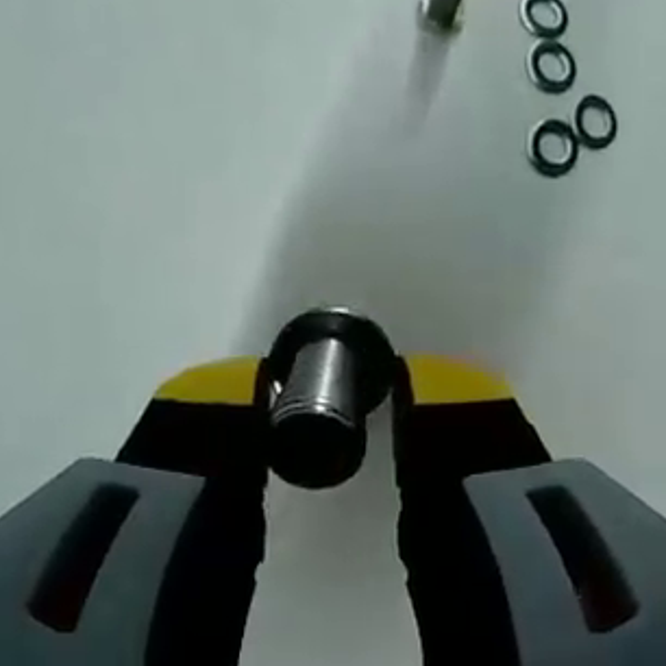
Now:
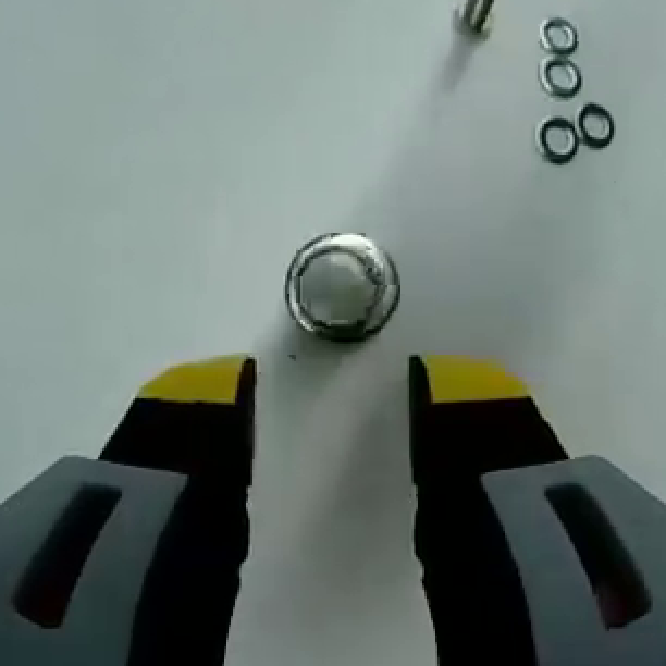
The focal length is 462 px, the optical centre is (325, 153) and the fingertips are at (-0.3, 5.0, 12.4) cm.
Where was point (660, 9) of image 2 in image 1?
out of view
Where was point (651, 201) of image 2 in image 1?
[658, 200]
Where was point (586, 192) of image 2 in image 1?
[587, 202]
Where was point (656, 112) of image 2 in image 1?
[657, 101]
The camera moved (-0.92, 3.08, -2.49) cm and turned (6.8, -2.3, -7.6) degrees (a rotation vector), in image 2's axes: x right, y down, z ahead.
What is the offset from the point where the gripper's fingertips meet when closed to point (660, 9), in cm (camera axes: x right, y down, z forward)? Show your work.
Same point in image 1: out of view, so can't triangulate
Estimated depth ~ 18.6 cm
Right of the camera ~ 17.5 cm
Down from the camera ~ -7.5 cm
Offset = (right, down, depth) - fingertips = (17.5, -7.5, 18.6) - (-0.3, 5.0, 12.4) = (17.8, -12.5, 6.2) cm
Between the fingers? no
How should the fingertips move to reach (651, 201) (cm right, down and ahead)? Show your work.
Same point in image 1: (658, 200)
Lens distortion: too large to triangulate
Estimated depth ~ 15.9 cm
Right of the camera ~ 13.8 cm
Down from the camera ~ 2.0 cm
Offset = (right, down, depth) - fingertips = (13.8, 2.0, 15.9) - (-0.3, 5.0, 12.4) = (14.1, -3.0, 3.5) cm
Between the fingers? no
